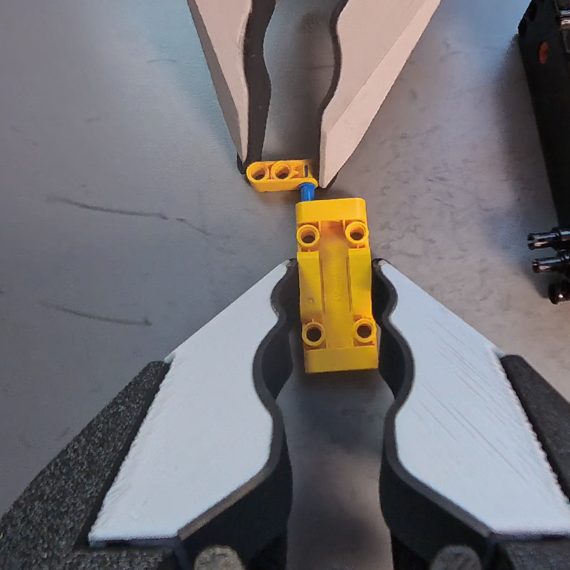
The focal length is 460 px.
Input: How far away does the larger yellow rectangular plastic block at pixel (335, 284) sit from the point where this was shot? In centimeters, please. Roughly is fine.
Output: 15 centimeters, roughly.
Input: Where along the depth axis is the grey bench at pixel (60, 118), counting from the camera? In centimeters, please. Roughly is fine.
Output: Its depth is about 18 centimeters.
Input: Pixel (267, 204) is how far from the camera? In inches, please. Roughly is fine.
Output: The depth is 6 inches.
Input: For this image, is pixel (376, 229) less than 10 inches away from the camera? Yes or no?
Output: Yes
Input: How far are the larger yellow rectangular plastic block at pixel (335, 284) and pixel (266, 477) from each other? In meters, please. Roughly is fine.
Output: Looks like 0.09 meters.
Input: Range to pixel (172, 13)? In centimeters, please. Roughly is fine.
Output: Its depth is about 18 centimeters.
